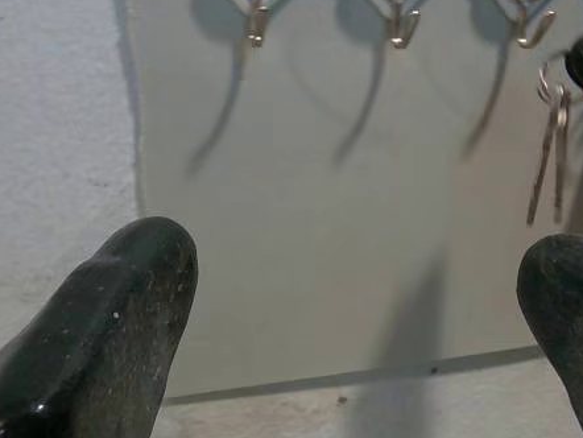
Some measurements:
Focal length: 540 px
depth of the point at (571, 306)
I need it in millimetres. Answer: Close to 82 millimetres.
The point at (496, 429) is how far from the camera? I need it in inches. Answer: Around 12.2 inches.
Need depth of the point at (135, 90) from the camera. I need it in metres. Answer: Approximately 0.223 metres.
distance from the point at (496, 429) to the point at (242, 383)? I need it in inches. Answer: Somewhere around 6.2 inches.
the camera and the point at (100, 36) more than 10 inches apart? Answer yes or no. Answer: No
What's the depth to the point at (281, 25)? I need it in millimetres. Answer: Roughly 221 millimetres.
